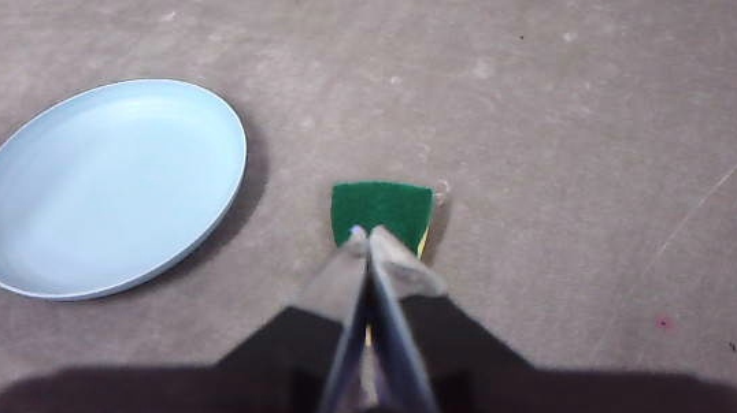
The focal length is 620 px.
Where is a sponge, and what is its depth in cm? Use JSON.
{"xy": [400, 207], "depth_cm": 39.6}
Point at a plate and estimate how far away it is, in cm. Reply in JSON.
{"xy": [119, 178], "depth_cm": 47.8}
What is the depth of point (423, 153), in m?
0.471
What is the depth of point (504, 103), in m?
0.499
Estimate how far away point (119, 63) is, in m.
0.581
